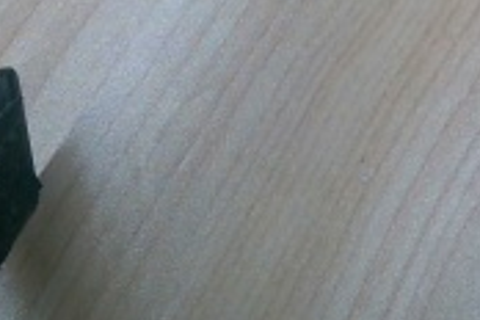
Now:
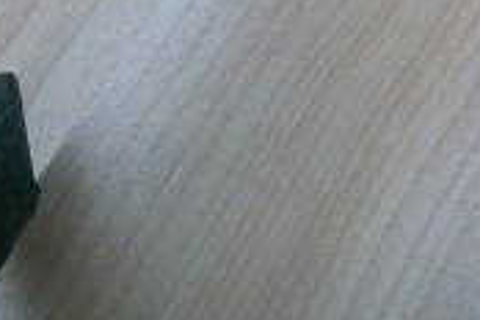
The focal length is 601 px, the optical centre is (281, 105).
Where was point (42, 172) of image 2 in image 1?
[48, 162]
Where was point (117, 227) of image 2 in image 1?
[126, 214]
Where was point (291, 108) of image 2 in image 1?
[298, 95]
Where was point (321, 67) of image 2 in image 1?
[327, 54]
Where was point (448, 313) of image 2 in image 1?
[459, 294]
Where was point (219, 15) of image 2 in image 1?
[225, 4]
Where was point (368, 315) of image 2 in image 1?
[379, 298]
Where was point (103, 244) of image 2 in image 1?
[112, 230]
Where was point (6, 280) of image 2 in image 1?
[16, 267]
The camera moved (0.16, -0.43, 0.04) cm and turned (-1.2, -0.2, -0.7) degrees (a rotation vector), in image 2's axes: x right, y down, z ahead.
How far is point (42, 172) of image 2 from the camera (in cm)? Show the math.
Match in image 1: (48, 162)
Lens distortion: small
Without the rotation = (48, 162) rotated by (1.2, 0.2, 0.7) degrees = (50, 146)
Parallax in y = 146 - 172 = -26 px
Pixels from centre = 146 - 105 = 41 px
Depth = (focal length × move down - pixels from centre × move ahead) / parallax = (601 × (-0.43) - 41 × 0.04) / (-26) = (-258.43 - 1.64) / (-26) = -260.07 / (-26) = 10.0 cm
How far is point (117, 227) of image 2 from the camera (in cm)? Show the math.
Match in image 1: (126, 214)
Lens distortion: small
Without the rotation = (126, 214) rotated by (1.2, 0.2, 0.7) degrees = (128, 199)
Parallax in y = 199 - 227 = -28 px
Pixels from centre = 199 - 105 = 94 px
Depth = (focal length × move down - pixels from centre × move ahead) / parallax = (601 × (-0.43) - 94 × 0.04) / (-28) = (-258.43 - 3.76) / (-28) = -262.19 / (-28) = 9.4 cm
